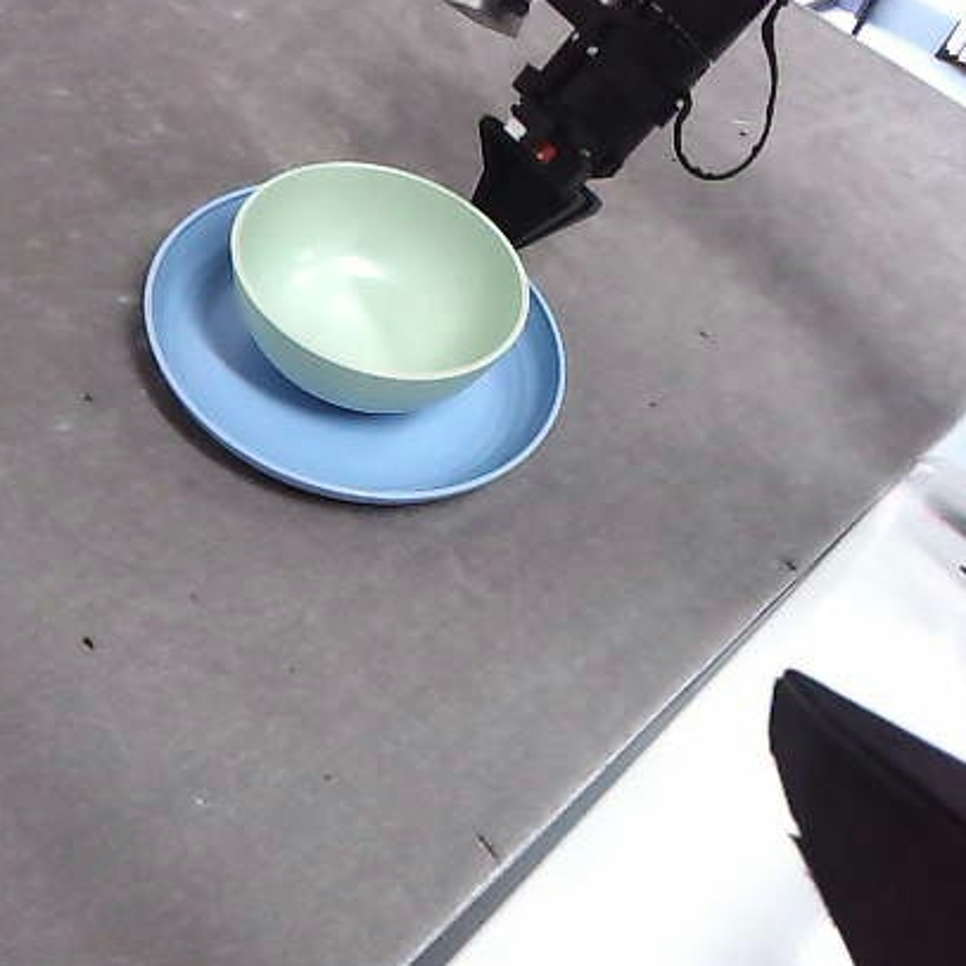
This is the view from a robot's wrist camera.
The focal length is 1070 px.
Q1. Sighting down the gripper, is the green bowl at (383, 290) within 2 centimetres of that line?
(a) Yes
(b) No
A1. b

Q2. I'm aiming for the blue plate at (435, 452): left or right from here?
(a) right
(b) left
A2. a

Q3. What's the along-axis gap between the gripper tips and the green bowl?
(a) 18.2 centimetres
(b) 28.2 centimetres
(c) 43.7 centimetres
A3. c

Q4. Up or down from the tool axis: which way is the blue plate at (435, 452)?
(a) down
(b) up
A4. a

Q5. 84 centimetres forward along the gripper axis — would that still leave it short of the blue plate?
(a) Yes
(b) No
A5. b

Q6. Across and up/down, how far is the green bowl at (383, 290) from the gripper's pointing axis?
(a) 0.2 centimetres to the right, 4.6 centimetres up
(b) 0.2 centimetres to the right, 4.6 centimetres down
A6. b

